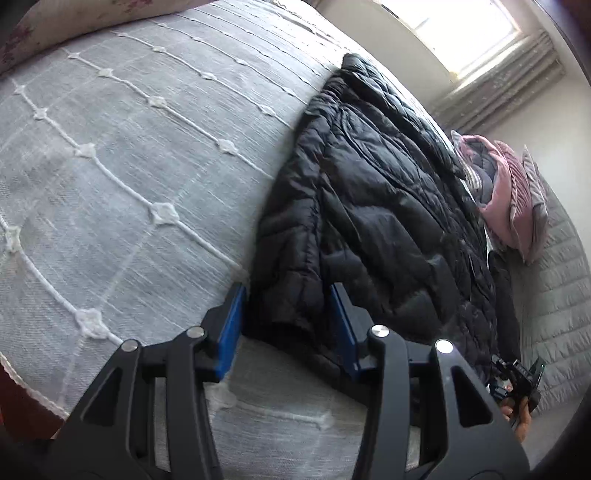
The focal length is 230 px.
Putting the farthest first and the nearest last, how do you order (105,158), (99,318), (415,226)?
(415,226) → (105,158) → (99,318)

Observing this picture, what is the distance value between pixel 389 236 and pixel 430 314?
0.073 metres

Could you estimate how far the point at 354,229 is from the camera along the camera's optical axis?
13.6 cm

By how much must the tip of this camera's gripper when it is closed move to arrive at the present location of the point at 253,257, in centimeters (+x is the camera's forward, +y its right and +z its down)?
(0.3, -1.9, -2.1)

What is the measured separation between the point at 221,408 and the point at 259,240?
3.68 inches

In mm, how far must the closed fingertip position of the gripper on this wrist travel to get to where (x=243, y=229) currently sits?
46

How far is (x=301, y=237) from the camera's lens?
112 mm

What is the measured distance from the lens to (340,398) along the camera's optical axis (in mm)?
120

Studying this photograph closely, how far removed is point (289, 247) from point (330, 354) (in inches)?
2.43

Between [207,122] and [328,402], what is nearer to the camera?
[328,402]

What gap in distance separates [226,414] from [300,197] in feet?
0.415

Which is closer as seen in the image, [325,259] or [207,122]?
[325,259]

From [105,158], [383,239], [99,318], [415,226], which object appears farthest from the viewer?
[415,226]

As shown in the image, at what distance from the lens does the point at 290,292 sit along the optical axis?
0.099m

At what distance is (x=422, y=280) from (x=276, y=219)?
121mm

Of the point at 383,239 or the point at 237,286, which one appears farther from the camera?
the point at 383,239

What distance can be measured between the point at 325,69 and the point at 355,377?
0.459m

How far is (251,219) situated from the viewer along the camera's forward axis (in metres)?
0.142

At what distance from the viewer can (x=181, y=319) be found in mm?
98

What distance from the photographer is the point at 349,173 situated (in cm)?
15.8

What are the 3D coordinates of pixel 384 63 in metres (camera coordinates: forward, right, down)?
(1.694, 1.024, -1.780)

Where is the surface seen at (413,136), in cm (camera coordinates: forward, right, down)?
(27.9, 19.2, -14.7)

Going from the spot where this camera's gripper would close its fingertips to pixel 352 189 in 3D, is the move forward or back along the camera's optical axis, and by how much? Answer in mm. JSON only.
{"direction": "forward", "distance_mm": 23}

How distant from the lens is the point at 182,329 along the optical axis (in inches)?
3.77

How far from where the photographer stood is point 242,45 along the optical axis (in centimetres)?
23.1

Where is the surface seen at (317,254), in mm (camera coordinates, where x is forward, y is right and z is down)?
(115, 16, 11)

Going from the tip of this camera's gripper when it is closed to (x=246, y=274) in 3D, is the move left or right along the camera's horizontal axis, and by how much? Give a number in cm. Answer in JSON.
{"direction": "left", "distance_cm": 2.2}
